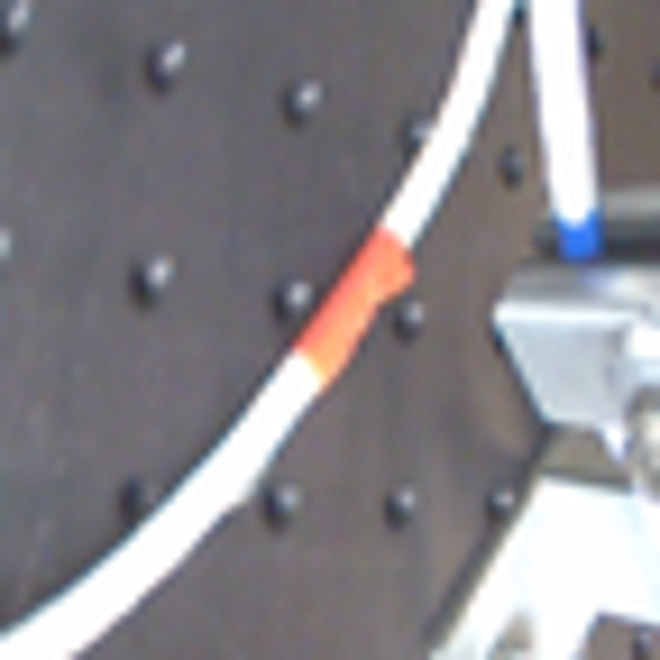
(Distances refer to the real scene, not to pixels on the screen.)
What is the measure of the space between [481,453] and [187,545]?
0.061 m

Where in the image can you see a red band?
(352,316)

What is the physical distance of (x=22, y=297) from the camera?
0.418 feet

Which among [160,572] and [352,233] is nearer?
[160,572]

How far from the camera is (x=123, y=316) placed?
0.136 metres

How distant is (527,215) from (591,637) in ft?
0.220

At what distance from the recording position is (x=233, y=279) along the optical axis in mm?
146

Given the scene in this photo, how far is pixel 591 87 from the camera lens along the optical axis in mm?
194

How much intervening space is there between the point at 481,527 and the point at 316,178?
0.058 meters

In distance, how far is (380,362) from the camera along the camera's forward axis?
162mm

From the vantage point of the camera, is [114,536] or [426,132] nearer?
[114,536]

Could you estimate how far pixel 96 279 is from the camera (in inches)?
5.25

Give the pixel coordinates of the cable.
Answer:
(426, 169)

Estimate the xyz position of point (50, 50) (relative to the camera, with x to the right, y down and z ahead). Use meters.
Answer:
(-0.039, -0.029, 0.129)

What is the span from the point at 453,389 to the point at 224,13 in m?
0.064

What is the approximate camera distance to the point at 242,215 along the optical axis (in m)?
0.147

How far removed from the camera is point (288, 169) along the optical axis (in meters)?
0.152

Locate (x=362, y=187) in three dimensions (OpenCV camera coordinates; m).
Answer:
(0.005, -0.018, 0.160)

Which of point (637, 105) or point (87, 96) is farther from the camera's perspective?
point (637, 105)
